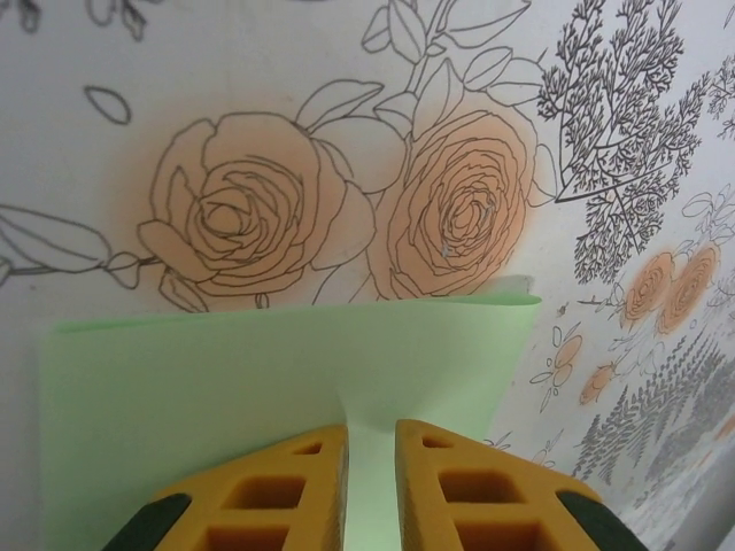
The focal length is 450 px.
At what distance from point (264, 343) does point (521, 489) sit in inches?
1.71

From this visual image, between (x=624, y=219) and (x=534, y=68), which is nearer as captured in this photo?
(x=534, y=68)

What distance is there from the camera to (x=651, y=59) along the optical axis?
0.098 meters

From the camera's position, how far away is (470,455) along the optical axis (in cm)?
7.4

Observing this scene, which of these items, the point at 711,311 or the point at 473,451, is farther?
the point at 711,311

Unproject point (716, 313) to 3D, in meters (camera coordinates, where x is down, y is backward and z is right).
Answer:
(0.019, -0.219, 0.173)

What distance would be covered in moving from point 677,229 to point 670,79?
59 mm

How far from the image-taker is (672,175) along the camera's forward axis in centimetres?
12.8

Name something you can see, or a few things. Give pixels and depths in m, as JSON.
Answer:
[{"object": "table", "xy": [264, 69], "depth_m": 0.054}]

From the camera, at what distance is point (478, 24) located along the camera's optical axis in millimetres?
69

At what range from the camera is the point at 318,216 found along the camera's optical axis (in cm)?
6.7

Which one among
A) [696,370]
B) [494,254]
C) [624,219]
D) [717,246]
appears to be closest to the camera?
[494,254]

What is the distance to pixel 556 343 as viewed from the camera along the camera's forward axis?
0.432 ft

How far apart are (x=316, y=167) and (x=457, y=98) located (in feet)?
0.089

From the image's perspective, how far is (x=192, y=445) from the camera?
2.84 inches

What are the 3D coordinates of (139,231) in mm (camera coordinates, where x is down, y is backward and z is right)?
(-5, -54, -27)

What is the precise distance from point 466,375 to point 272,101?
0.255 ft

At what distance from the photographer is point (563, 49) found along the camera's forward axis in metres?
0.081
